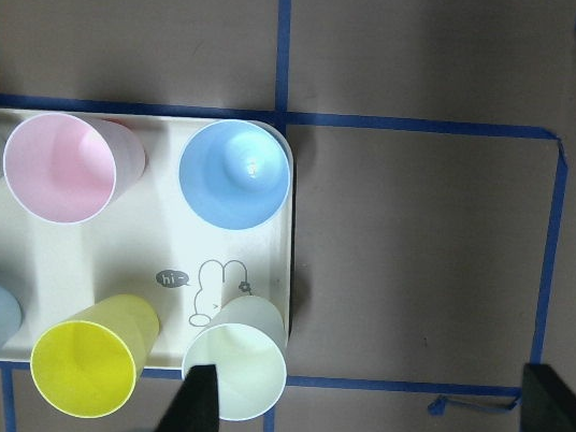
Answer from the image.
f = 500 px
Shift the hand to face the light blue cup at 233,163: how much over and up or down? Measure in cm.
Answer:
left by 10.0, up by 5.4
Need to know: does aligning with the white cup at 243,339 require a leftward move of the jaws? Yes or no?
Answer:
Yes.
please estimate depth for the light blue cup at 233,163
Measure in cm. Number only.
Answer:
41.8
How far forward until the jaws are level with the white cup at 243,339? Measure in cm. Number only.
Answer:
27.6
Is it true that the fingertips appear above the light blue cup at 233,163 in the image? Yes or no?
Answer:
No.
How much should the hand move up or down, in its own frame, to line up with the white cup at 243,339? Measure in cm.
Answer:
down by 10.3
